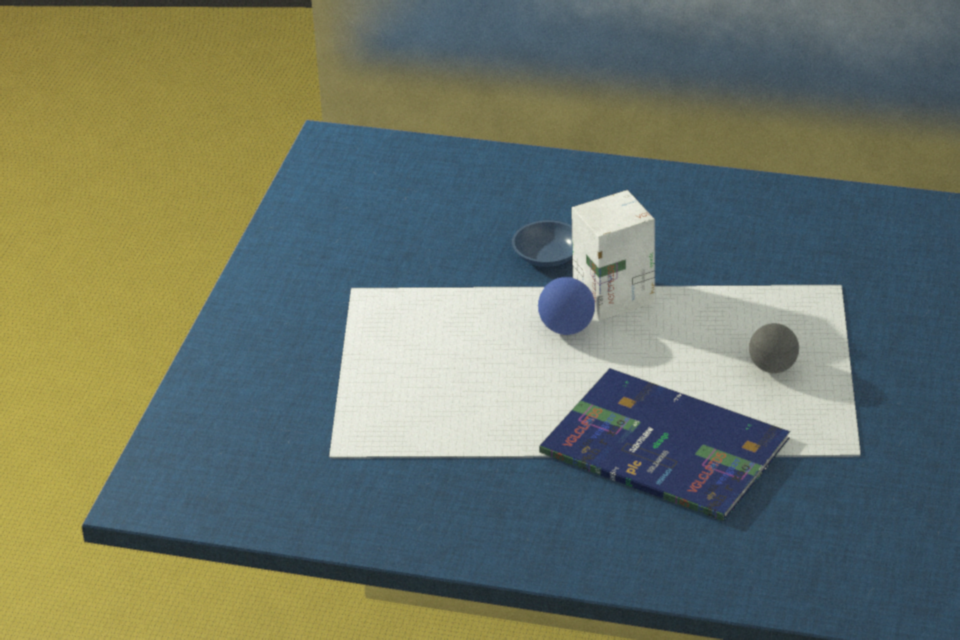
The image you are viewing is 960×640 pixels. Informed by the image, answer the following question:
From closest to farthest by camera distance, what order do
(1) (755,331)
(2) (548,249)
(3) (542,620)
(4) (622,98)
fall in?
(1) (755,331) < (2) (548,249) < (4) (622,98) < (3) (542,620)

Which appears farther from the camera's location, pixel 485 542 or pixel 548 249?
pixel 548 249

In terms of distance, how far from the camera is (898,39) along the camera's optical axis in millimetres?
3249

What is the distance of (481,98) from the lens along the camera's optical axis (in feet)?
11.356

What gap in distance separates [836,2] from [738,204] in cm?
27.5

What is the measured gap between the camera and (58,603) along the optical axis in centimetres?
410.9

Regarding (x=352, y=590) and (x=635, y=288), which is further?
(x=352, y=590)

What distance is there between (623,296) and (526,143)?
478 millimetres

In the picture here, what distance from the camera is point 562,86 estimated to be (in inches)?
134.55

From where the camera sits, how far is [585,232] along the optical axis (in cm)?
303.1

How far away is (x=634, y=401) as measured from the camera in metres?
2.940

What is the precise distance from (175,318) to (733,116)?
1579 millimetres

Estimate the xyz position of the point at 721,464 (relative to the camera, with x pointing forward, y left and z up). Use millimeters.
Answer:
(2850, -261, -156)

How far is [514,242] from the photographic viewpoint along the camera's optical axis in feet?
10.405

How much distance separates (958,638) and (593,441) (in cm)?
46.9

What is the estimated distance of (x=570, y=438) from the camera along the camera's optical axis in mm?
2894

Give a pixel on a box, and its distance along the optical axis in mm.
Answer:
(614, 253), 3024 mm

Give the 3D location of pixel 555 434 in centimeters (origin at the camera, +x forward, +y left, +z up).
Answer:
(290.0, -8.3, -12.6)
